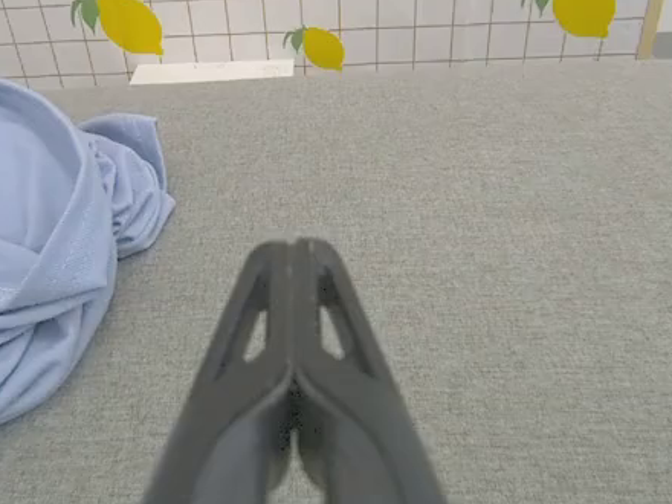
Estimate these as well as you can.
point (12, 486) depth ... 25 centimetres.
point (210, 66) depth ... 98 centimetres.
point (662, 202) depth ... 36 centimetres.
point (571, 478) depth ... 25 centimetres.
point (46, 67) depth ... 98 centimetres.
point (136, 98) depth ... 47 centimetres.
